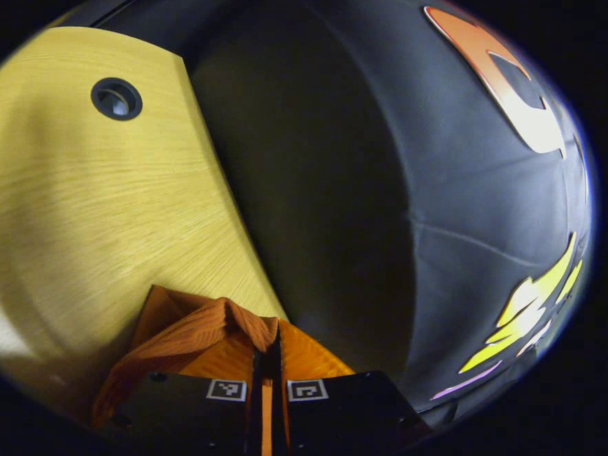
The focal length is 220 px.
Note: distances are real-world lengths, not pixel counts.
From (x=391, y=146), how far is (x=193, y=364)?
0.690 feet

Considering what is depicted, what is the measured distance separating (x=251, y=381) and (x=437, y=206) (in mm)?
198

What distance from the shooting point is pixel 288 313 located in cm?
32.1

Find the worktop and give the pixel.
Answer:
(62, 209)

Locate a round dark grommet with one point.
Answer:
[116,99]

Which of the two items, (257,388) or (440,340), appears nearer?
(257,388)

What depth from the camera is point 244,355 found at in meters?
0.089

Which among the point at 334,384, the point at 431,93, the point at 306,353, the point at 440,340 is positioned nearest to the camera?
the point at 334,384

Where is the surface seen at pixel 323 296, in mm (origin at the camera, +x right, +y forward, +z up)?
(27, 266, -98)

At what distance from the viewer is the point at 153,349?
0.076 metres

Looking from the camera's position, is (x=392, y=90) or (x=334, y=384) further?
(x=392, y=90)

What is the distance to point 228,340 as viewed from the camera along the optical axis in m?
0.101

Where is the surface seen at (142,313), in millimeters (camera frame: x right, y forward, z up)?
(-106, 107, -66)

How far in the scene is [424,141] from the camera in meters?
0.151

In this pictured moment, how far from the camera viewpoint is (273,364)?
89 millimetres

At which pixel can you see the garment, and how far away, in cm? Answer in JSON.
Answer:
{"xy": [186, 337], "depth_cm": 9.2}

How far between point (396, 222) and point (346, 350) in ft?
0.817

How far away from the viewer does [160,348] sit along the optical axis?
7.9 centimetres

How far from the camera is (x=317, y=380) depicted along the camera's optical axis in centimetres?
6.6

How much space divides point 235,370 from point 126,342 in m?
0.084
